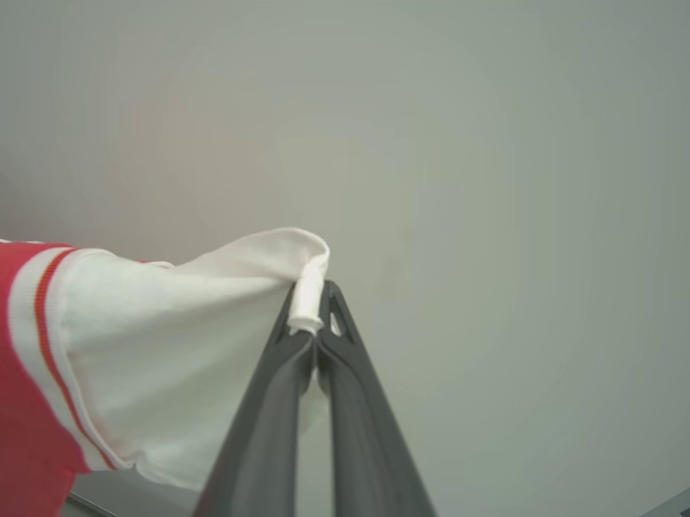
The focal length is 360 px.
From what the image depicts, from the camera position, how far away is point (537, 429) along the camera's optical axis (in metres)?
0.396

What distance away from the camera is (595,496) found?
42.8 cm

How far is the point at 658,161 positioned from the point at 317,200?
0.291m

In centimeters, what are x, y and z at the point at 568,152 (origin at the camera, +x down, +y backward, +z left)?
(-9.1, -32.1, -19.0)

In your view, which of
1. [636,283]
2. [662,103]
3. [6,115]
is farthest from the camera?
[636,283]

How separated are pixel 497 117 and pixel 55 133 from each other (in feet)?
1.212

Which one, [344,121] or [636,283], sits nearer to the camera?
[344,121]

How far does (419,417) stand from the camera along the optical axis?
392 millimetres

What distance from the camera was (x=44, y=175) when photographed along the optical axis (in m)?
0.270

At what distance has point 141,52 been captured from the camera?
10.68 inches

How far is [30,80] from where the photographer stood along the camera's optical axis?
0.244 metres

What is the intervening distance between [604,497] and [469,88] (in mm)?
476

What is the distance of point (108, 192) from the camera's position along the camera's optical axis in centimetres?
27.7

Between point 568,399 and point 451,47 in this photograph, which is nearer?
point 451,47

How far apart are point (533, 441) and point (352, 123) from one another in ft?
1.257

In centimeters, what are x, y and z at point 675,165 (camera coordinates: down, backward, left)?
(-7.9, -32.1, -27.8)

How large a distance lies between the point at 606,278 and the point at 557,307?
0.166 feet

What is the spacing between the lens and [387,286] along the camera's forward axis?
33.8 centimetres

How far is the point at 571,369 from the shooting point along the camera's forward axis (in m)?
0.370

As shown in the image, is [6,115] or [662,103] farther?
[662,103]

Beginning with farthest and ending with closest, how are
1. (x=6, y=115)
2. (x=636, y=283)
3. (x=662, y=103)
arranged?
(x=636, y=283) > (x=662, y=103) > (x=6, y=115)

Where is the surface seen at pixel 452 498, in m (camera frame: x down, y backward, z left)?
(0.298, -0.451, -0.132)

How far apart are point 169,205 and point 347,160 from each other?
0.159m
